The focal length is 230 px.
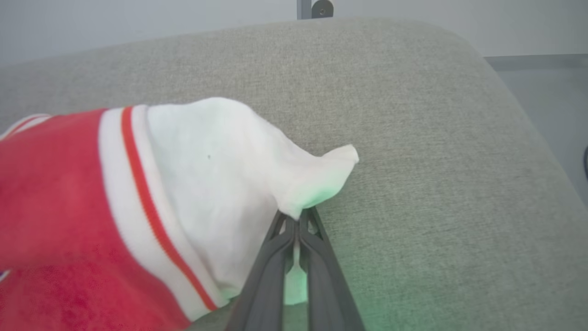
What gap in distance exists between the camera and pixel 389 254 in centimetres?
12.1

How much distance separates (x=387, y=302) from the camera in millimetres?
113

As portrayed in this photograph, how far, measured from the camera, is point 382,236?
0.400ft
